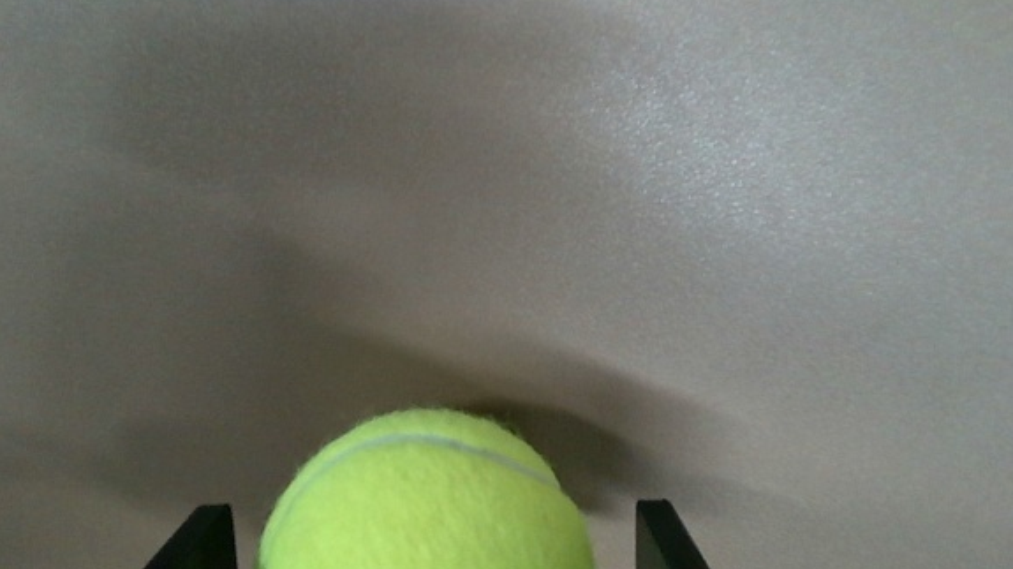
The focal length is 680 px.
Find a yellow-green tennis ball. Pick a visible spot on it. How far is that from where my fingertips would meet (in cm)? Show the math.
Where the fingertips would meet: at (437, 520), depth ≈ 16.4 cm
Yellow-green tennis ball: at (428, 564), depth ≈ 11.2 cm
Forward = object depth - fingertip depth = 11.2 - 16.4 = -5.2 cm
Right of the fingertips ≈ 0.2 cm
Down from the fingertips ≈ -1.1 cm
Distance = sqrt(forward^2 + right^2 + down^2) = sqrt((-5.2)^2 + 0.2^2 + (-1.1)^2) = 5.3 cm
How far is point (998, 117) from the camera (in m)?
0.138
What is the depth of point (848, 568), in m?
0.167
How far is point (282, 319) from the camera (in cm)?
15.6
